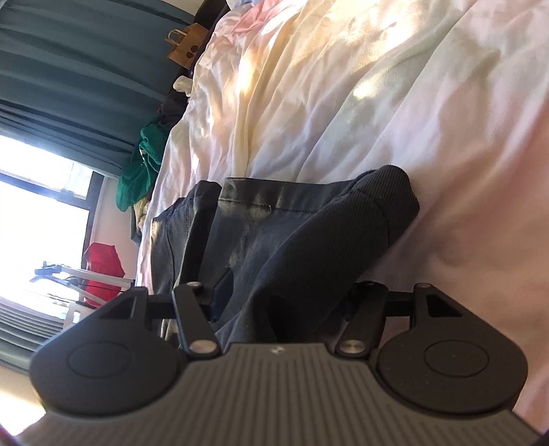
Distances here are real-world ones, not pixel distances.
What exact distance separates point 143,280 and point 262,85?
497 millimetres

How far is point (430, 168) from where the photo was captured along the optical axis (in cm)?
11.8

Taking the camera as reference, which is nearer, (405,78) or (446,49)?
(446,49)

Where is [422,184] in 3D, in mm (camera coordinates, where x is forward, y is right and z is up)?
(121, 77, 15)

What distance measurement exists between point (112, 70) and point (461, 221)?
1.892 meters

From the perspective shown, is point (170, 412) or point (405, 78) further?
point (405, 78)

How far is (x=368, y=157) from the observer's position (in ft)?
0.563

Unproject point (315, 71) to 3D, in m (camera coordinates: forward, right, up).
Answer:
(0.245, 0.039, 0.154)

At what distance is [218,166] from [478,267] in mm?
351

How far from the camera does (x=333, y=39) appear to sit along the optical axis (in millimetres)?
227

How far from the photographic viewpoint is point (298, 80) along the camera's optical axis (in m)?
0.269

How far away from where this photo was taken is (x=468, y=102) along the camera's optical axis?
0.102m

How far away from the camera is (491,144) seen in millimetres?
91

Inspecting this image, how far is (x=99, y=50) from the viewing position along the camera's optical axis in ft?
3.694

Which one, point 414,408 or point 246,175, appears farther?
point 246,175

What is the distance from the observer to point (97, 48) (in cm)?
111.3

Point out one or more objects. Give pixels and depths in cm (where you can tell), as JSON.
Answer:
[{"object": "paper bag", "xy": [185, 45], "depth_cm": 123.8}, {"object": "green garment", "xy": [144, 165]}, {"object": "folded trouser leg", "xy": [309, 240]}, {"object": "rumpled pale bed sheet", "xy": [395, 103], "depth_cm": 16.1}]

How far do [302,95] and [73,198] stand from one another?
188.4cm
